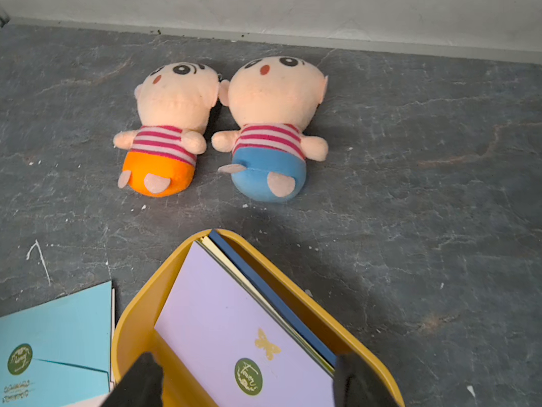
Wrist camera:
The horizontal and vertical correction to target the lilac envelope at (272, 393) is 0.015 m to the right and 0.197 m down.
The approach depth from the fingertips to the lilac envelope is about 0.118 m.
